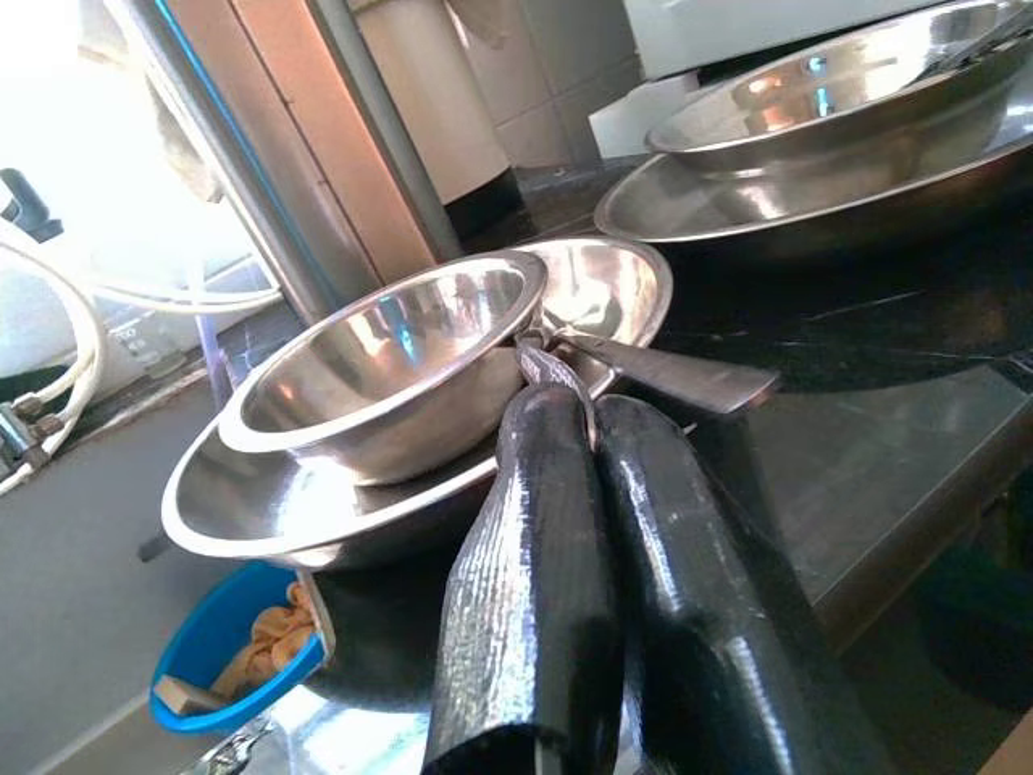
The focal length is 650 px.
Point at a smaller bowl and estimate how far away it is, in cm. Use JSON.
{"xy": [346, 372], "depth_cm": 24.8}
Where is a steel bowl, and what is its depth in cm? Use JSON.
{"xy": [278, 507], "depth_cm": 23.0}
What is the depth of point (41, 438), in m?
0.482
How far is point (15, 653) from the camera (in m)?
0.493
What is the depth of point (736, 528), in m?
0.062
